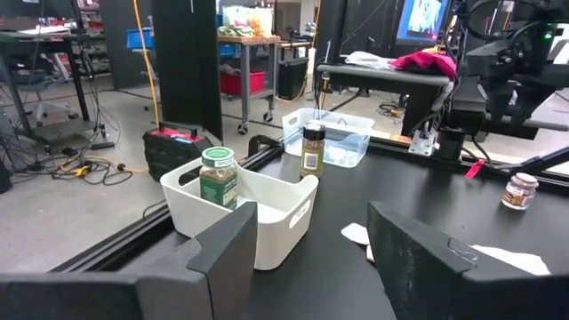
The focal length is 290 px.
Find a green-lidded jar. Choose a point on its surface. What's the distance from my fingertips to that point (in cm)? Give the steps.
Where the fingertips would meet: at (313, 213), depth: about 11.0 cm
Green-lidded jar: at (219, 176), depth: about 40.5 cm
Forward = object depth - fingertip depth = 40.5 - 11.0 = 29.5 cm
Right of the fingertips: about -10.5 cm
Down from the fingertips: about 0.0 cm
Straight-line distance = sqrt(forward^2 + right^2 + down^2) = sqrt(29.5^2 + (-10.5)^2 + 0.0^2) = 31.3 cm
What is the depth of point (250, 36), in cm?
290.8
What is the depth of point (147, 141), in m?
2.071
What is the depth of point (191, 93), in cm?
296.9
